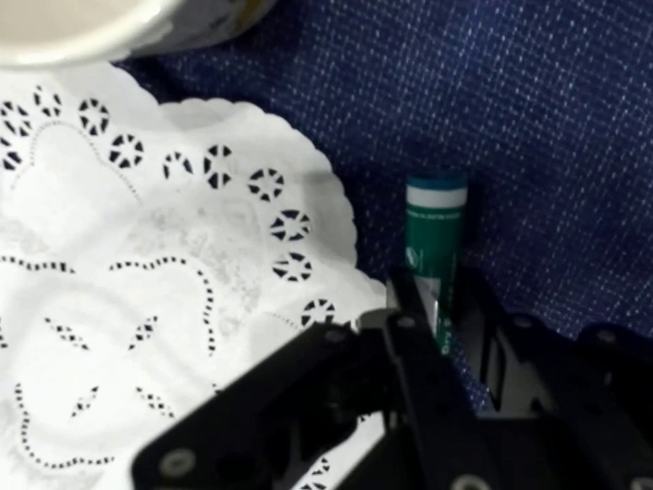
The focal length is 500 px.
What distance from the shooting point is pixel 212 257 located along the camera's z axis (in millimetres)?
190

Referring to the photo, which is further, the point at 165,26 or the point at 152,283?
the point at 152,283

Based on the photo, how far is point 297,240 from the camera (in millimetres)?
185

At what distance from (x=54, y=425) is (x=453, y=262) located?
0.19 m

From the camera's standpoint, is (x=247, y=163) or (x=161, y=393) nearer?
(x=247, y=163)

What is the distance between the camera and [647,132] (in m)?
0.16

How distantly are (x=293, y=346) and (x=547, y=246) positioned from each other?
10.7 cm

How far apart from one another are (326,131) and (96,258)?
103mm

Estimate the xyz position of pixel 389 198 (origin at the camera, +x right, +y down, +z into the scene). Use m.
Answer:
(0.022, -0.017, 0.177)

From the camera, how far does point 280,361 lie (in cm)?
11.0

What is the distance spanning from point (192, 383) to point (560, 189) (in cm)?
16.1

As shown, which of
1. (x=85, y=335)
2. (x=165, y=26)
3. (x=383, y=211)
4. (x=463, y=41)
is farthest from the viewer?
(x=85, y=335)

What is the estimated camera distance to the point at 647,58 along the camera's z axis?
153mm

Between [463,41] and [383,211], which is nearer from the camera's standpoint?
[463,41]

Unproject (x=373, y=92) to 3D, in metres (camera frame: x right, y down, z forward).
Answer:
(0.016, -0.051, 0.167)

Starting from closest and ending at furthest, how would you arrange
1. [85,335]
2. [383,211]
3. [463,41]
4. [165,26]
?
[165,26], [463,41], [383,211], [85,335]

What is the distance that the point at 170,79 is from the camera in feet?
0.57

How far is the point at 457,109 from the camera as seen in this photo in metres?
0.17

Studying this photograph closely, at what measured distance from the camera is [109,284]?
201 millimetres

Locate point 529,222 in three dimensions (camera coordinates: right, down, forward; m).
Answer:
(0.072, -0.008, 0.174)

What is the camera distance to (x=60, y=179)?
189 millimetres

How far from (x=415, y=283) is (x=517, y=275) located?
0.05 metres

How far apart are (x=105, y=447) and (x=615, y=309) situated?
0.719 ft
